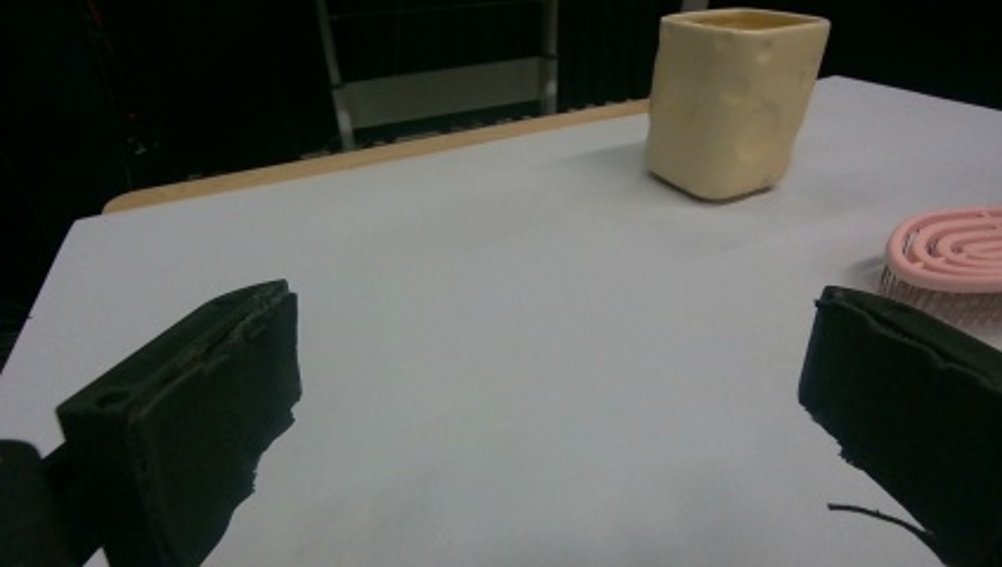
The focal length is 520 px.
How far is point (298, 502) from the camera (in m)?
0.180
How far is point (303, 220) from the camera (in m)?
0.356
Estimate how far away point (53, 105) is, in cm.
110.9
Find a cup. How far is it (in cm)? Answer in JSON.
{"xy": [738, 53], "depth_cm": 29.9}
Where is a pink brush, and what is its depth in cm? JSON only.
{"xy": [941, 277], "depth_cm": 23.2}
